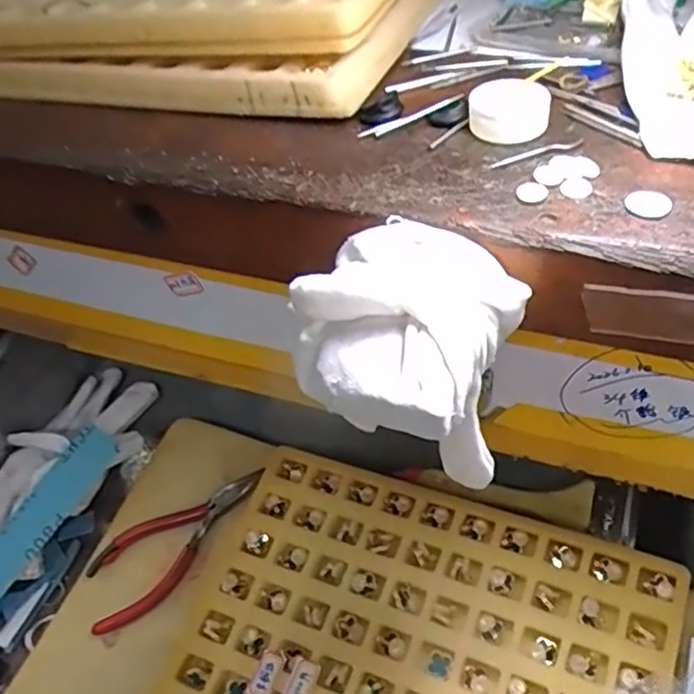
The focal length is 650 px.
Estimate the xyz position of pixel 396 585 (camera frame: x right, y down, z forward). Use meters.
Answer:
(0.030, 0.138, 0.371)

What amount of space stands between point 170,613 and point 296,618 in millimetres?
86

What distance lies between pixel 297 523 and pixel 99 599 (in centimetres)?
13.3

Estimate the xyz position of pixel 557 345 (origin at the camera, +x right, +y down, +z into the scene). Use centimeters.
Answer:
(8.8, -0.1, 26.1)

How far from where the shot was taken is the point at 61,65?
0.315 m

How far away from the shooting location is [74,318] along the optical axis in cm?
40.3

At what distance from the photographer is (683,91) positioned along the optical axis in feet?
0.846

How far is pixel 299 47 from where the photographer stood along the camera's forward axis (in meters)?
0.277

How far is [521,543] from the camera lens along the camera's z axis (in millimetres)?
367

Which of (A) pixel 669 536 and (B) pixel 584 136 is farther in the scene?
(A) pixel 669 536

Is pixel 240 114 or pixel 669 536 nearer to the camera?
pixel 240 114

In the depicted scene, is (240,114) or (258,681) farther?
(258,681)

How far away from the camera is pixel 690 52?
283 mm

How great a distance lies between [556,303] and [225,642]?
0.276 m

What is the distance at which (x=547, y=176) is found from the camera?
0.236 meters

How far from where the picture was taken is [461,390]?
20.0 centimetres

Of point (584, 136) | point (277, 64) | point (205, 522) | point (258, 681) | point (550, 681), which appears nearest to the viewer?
point (584, 136)

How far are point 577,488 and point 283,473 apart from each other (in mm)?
187

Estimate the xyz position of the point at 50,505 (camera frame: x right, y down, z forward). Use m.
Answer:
(-0.191, 0.104, 0.444)

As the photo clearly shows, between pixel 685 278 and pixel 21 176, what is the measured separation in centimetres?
26.5

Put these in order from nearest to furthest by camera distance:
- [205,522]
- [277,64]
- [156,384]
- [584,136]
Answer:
[584,136] < [277,64] < [205,522] < [156,384]

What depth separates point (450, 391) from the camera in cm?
19.9

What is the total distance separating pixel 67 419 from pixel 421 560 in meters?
0.296
